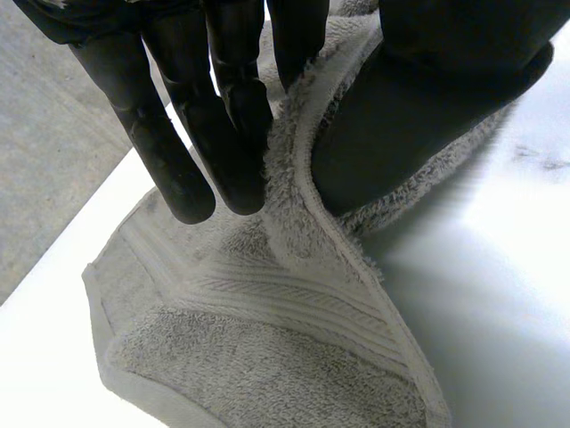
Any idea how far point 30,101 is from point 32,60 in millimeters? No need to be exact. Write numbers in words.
Sixty-six millimetres.
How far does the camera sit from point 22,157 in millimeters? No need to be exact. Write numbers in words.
Five hundred seventy-one millimetres.
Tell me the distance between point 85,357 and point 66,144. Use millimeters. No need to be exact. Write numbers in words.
Three hundred ninety-two millimetres.
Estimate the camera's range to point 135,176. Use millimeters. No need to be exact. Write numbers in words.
Five hundred eighty-seven millimetres.
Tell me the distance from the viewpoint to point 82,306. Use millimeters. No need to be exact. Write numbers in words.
Four hundred fifty-four millimetres.
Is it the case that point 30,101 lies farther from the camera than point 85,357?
Yes.
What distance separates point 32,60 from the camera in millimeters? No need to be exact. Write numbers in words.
Five hundred sixty-five millimetres.
